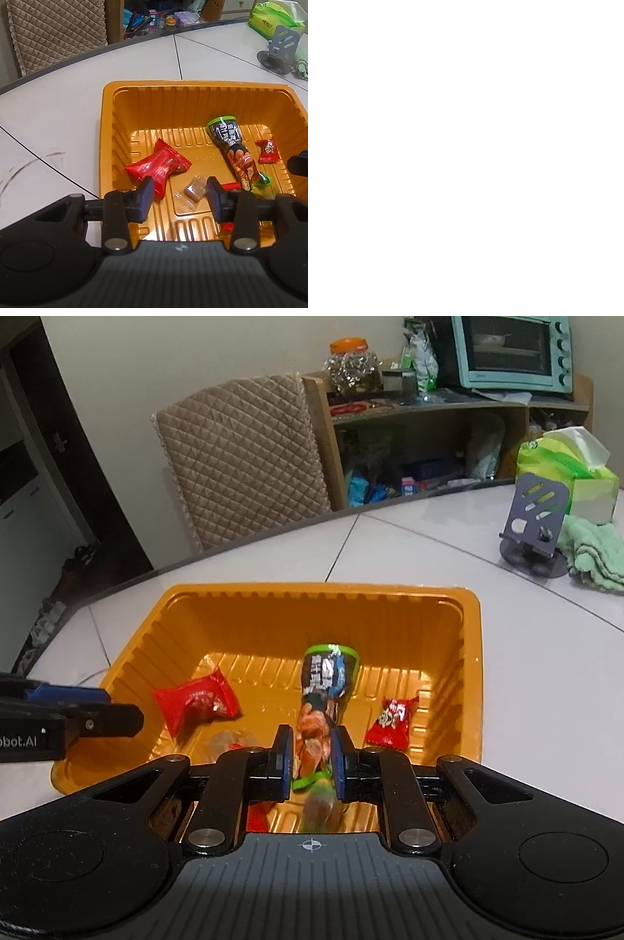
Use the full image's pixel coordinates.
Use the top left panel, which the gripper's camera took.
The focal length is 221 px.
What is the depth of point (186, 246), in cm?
6.0
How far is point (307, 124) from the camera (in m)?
0.272
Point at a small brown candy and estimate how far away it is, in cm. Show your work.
Pixel: (194, 190)
Edges: (189, 198), (206, 177)
Size in the image = √((206 − 189)² + (198 − 177)²) = 27 px
Actual size ≈ 3.2 cm
Distance from the camera = focal length × actual size ÷ size in the image = 221 × 3.2 ÷ 27 = 26.2 cm
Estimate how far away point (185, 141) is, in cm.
30.3
